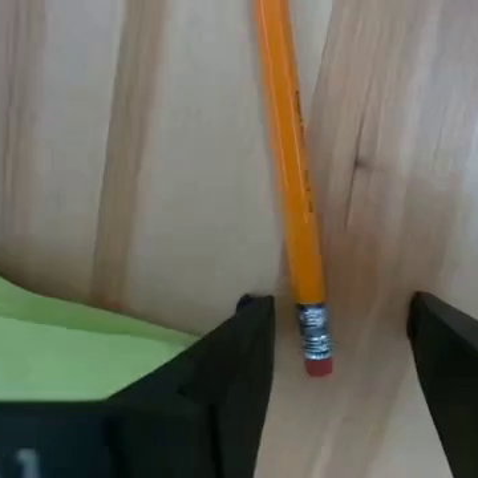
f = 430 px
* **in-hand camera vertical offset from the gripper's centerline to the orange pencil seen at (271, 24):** up 0.07 m
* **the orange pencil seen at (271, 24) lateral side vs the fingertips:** left
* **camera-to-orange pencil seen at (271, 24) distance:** 0.08 m
